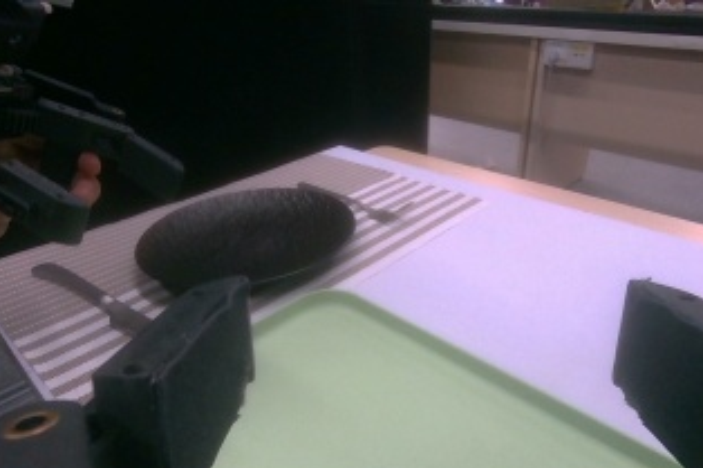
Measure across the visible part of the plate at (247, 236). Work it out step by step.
True size ≈ 20.5 cm
Edge pixels: (134, 255), (354, 223)
Size in pixels = √((354 - 134)² + (255 - 223)²) = 222 px
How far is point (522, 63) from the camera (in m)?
1.339
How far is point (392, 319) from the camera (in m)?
0.377
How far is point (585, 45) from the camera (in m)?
1.221
